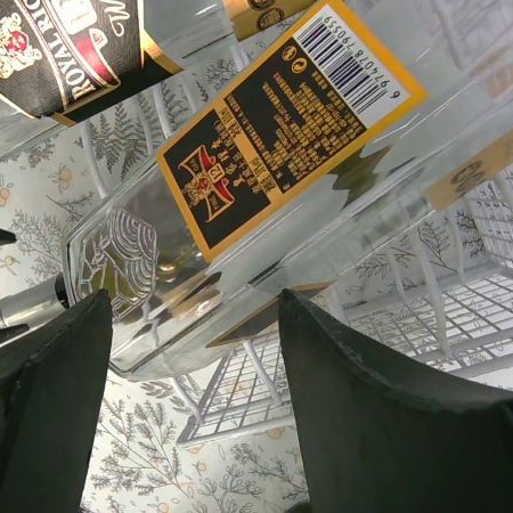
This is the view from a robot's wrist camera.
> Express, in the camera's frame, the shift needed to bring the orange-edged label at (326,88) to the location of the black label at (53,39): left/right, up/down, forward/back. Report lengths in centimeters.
8.4 cm to the left, 2.6 cm up and 2.8 cm forward
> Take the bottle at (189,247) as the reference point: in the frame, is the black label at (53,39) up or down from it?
Up
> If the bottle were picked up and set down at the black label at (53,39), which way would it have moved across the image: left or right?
Left
